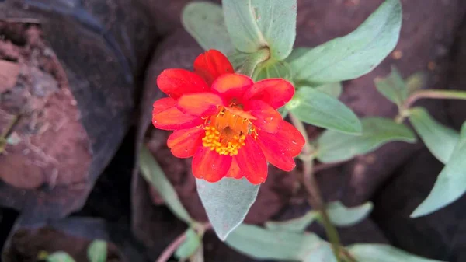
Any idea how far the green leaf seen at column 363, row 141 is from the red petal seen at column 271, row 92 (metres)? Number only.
0.103
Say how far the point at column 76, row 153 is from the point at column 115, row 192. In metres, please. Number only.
0.055
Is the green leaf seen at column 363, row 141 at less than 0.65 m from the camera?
yes
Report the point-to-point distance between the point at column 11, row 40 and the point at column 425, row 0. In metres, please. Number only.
0.192
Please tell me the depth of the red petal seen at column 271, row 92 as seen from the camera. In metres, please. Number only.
0.181
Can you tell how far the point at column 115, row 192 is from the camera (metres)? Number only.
0.329
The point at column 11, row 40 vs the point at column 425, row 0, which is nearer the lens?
point at column 11, row 40
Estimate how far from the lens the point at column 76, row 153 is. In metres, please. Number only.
0.279
